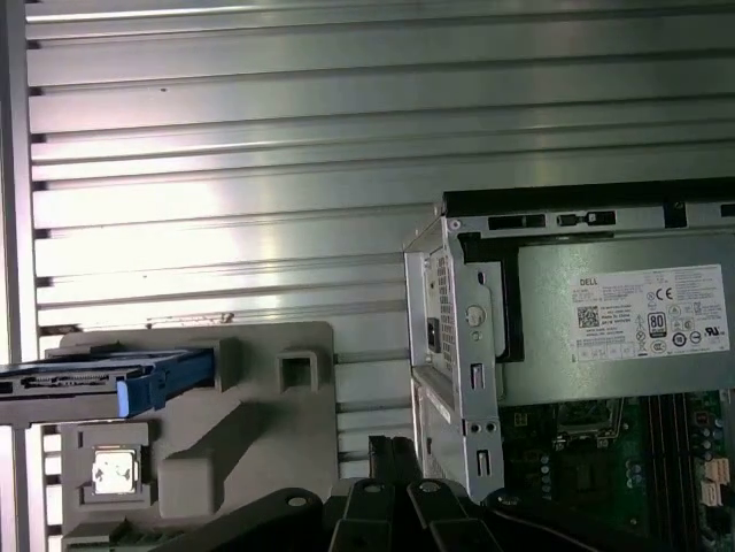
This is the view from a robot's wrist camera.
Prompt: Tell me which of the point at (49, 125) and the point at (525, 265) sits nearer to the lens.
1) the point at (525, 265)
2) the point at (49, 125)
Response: 1)

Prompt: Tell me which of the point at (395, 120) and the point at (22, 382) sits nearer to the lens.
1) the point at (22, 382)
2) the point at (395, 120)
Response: 1)

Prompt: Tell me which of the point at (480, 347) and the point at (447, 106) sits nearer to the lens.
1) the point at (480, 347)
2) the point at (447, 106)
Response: 1)

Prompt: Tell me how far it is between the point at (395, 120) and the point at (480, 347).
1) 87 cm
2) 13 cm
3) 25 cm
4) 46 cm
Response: 3)

